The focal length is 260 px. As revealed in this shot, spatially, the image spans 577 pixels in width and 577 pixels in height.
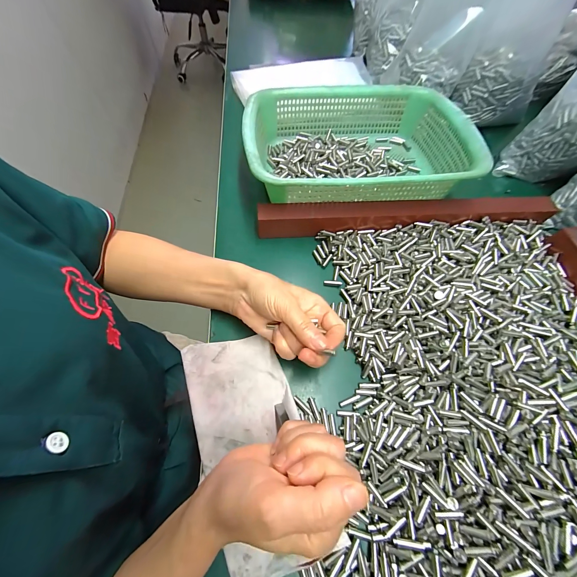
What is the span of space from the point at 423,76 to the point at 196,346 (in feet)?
1.811

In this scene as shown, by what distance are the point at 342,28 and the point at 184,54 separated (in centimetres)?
193.4

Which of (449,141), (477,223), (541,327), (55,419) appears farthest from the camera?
(449,141)

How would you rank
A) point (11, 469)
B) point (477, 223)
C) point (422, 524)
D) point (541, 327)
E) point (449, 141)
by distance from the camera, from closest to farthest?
point (11, 469), point (422, 524), point (541, 327), point (477, 223), point (449, 141)

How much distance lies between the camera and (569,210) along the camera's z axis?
0.360m

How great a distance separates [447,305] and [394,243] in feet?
0.339

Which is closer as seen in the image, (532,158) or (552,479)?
(552,479)

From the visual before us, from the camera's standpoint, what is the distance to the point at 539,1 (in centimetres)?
41.2

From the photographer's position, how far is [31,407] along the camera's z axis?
128 mm

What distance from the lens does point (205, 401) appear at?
0.809ft

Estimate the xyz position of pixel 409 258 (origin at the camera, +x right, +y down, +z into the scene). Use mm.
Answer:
(151, -37, 323)

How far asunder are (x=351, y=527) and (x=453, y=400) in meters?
0.137

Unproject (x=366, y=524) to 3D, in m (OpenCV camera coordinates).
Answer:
(0.062, 0.189, 0.208)

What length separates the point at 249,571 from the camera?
18.9cm

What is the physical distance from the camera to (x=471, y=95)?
1.487 feet

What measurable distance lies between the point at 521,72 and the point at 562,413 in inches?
20.14

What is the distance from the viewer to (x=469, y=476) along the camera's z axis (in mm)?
205

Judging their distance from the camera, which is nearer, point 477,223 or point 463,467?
point 463,467

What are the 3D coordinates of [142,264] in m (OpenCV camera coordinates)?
(-0.160, -0.026, 0.285)

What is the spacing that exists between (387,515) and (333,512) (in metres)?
0.109

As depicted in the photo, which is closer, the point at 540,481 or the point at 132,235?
the point at 540,481

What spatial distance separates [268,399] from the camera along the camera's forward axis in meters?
0.250

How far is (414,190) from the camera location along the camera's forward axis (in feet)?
1.068
